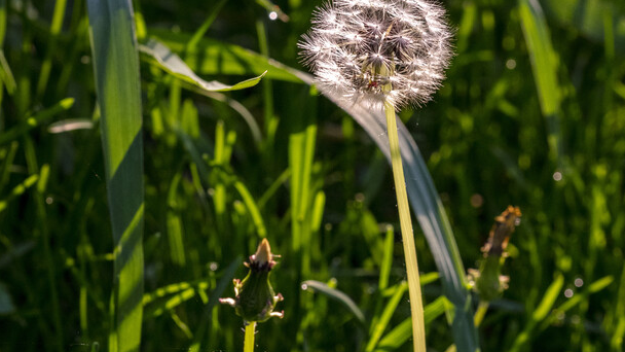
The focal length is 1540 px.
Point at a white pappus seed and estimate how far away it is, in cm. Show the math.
Position in the image: (378, 43)
Opposite edges: (299, 54), (451, 34)
Size in the image = √((451 - 299)² + (54 - 34)²) = 153 px
Real size ≈ 4.3 cm
Depth = focal length · real size / size in the image = 1540 · 4.3 / 153 = 43.3 cm
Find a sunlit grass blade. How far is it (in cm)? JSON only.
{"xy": [111, 130], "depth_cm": 50.1}
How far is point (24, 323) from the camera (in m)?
0.579
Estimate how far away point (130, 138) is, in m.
0.499
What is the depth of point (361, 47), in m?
0.422
